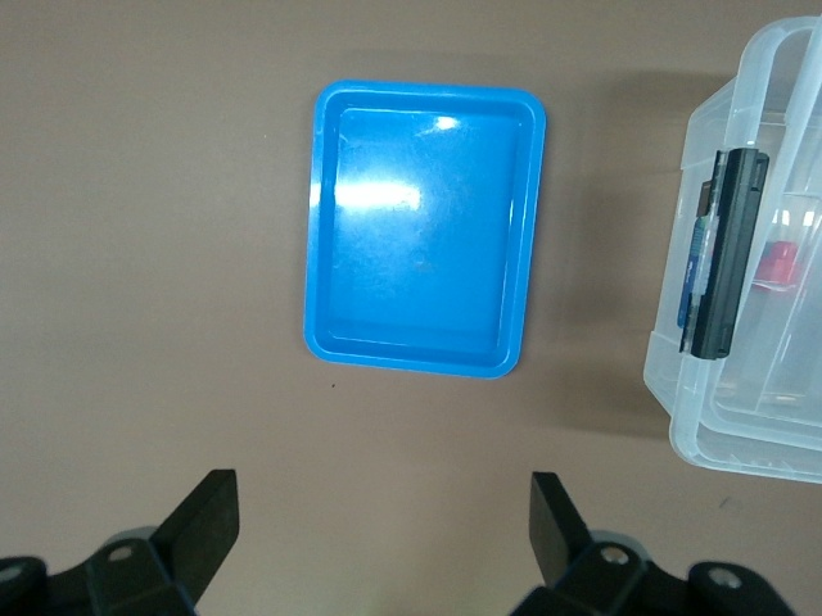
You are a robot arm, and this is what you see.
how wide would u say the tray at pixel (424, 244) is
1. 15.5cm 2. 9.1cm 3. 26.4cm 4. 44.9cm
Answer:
3
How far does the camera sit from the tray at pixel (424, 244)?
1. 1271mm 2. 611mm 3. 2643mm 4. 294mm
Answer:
2
